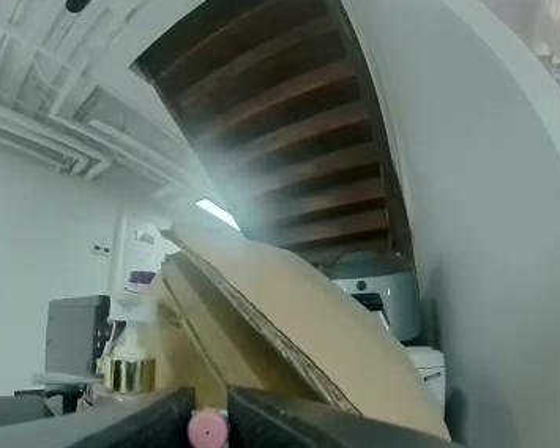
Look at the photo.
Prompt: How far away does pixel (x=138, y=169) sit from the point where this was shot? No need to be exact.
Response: about 7 ft

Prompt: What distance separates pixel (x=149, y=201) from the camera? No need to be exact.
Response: about 9 ft

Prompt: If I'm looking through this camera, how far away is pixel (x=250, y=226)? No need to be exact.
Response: about 7 ft

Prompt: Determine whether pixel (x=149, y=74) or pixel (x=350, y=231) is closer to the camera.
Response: pixel (x=149, y=74)

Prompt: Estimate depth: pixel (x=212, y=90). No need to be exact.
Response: about 5 ft

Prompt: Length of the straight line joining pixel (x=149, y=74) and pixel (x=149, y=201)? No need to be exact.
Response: about 5 ft

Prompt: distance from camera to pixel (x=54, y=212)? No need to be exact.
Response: about 5 ft

